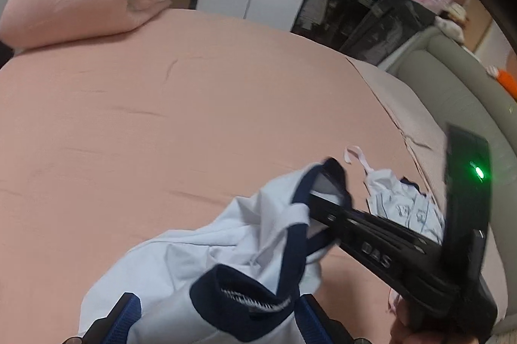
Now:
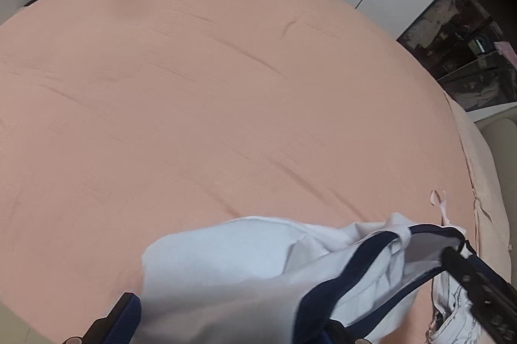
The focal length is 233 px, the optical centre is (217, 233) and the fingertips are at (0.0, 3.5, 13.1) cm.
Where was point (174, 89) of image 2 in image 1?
[89, 162]
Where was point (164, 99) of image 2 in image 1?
[84, 173]
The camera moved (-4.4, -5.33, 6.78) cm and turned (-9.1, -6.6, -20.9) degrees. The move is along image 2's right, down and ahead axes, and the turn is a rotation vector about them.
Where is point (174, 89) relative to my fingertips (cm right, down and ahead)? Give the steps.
In image 1: (89, 162)
Lens distortion: too large to triangulate
Depth by eye ~ 23.9 cm
Right of the camera ~ -5.2 cm
Down from the camera ~ -17.4 cm
Offset = (right, down, depth) - fingertips = (-5.2, -17.4, 23.9) - (0.0, 3.5, 13.1) = (-5.2, -20.9, 10.8) cm
Between the fingers? no
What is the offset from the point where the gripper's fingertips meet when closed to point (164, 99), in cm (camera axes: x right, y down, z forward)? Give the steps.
In image 1: (84, 173)
Lens distortion: too large to triangulate
Depth by eye ~ 23.4 cm
Right of the camera ~ -6.2 cm
Down from the camera ~ -15.6 cm
Offset = (right, down, depth) - fingertips = (-6.2, -15.6, 23.4) - (0.0, 3.5, 13.1) = (-6.2, -19.1, 10.3) cm
Between the fingers? no
